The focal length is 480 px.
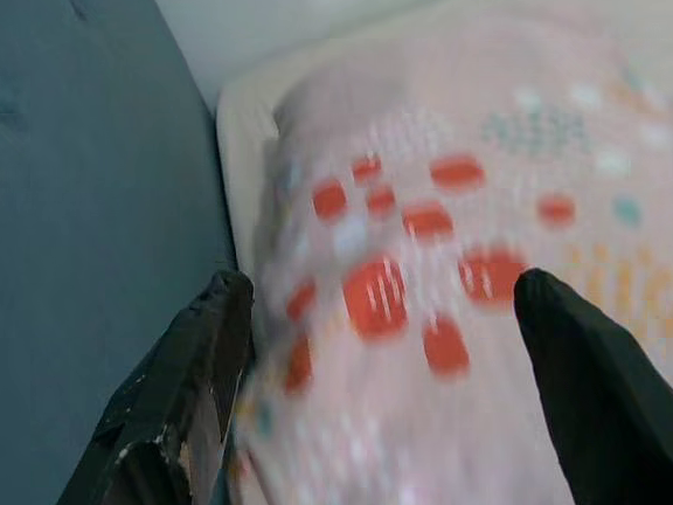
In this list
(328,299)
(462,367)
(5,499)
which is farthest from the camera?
(328,299)

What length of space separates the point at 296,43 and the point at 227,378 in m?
0.86

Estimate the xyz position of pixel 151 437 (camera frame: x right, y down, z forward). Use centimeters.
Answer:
(-2.4, 2.4, 6.2)

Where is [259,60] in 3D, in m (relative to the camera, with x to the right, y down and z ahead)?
(-0.138, -0.346, 0.845)

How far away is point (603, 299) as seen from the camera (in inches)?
8.71

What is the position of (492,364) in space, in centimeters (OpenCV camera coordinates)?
(7.0, 5.0, 21.3)

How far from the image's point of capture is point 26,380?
163 millimetres

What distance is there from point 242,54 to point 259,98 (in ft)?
0.45

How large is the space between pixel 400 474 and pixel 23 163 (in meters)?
0.21

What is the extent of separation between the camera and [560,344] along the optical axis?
8.7 centimetres

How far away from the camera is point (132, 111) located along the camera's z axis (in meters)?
0.39

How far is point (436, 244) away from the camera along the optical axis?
255mm

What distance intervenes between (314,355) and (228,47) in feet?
2.42

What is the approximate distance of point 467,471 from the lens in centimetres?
19.8

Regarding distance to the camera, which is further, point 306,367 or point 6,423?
point 306,367

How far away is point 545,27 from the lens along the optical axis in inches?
15.49

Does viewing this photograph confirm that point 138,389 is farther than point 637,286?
No

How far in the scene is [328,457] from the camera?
0.22m

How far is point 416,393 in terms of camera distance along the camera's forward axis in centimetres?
21.7

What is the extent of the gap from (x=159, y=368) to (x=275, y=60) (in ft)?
2.73

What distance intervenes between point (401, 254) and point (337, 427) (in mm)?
95

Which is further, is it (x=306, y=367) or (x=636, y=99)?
(x=636, y=99)

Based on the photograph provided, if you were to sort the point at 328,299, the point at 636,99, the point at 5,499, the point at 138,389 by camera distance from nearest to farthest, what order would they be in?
the point at 138,389 → the point at 5,499 → the point at 328,299 → the point at 636,99
